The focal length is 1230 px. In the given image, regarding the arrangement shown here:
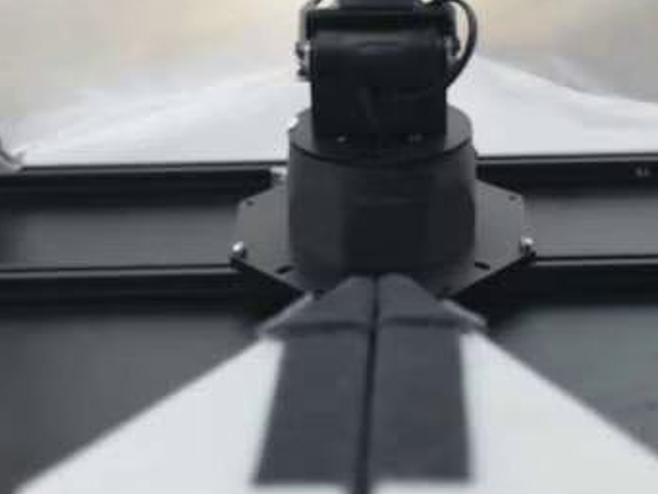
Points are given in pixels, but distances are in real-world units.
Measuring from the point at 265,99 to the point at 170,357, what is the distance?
0.42 m

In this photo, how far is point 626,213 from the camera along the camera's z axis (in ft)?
2.93

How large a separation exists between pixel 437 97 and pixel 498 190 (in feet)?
0.43

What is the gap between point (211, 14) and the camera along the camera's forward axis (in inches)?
42.99

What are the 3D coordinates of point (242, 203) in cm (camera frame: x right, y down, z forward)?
(-6.1, -3.0, 87.3)

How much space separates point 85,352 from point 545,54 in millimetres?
577

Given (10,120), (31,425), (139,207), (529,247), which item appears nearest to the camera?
(31,425)

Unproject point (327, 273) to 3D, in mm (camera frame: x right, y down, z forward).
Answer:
(-1, 17, 783)

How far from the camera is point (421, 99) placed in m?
0.76

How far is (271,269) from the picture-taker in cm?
79.2

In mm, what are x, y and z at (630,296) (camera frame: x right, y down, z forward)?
(195, 32, 791)

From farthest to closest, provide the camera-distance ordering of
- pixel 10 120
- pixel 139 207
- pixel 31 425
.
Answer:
1. pixel 10 120
2. pixel 139 207
3. pixel 31 425

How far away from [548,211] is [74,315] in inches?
13.72

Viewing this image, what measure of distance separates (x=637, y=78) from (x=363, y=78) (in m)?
0.45

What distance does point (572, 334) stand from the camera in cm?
74.9

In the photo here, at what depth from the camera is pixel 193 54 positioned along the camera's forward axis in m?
1.10

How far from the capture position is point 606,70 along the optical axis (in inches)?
44.12

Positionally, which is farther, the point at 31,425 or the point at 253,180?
the point at 253,180

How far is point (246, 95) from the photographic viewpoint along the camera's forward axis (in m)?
1.12

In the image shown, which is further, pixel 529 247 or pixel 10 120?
pixel 10 120

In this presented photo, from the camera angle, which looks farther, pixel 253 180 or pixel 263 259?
pixel 253 180

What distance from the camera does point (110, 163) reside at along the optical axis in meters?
0.99

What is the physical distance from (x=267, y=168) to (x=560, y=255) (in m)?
0.27
